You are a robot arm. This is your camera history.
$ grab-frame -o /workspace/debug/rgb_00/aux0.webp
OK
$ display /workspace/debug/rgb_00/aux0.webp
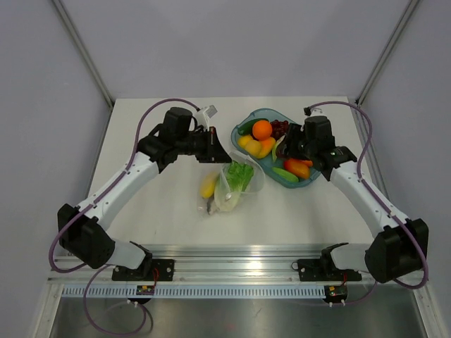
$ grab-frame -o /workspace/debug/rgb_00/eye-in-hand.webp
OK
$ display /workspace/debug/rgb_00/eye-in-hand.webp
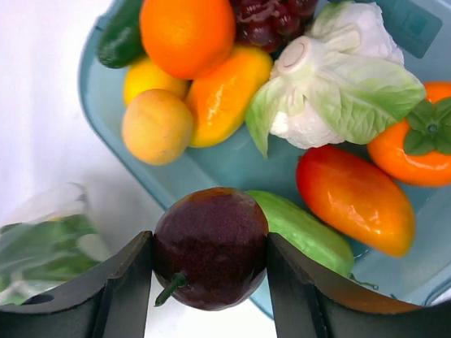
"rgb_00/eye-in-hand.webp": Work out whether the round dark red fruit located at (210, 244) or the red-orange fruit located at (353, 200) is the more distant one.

My answer is the red-orange fruit.

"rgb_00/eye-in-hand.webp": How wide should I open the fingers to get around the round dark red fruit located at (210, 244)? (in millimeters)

Probably around 48 mm.

